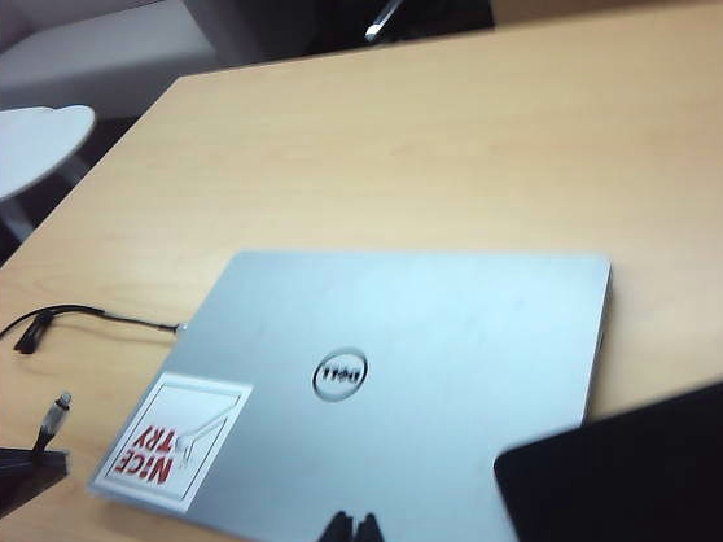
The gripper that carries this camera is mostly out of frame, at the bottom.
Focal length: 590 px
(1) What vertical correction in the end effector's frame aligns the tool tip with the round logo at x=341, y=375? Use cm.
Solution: You'd move 16.3 centimeters down.
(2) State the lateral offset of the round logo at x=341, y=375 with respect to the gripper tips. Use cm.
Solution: Maybe 4.4 centimeters left.
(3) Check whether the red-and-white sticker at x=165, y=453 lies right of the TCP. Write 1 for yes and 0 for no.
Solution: 0
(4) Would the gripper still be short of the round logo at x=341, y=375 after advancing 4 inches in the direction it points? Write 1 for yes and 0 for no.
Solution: 1
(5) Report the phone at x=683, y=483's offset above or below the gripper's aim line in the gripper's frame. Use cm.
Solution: Move the gripper 14.3 centimeters down.
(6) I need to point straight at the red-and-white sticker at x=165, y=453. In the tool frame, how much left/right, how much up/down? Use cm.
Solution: You'd move 16.4 centimeters left and 21.2 centimeters down.
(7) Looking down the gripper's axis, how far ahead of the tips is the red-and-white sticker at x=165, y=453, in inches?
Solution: 8.9 inches from the fingertips.
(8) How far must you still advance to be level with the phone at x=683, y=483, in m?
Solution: 0.144 meters more.
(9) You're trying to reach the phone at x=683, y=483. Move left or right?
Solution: Right.
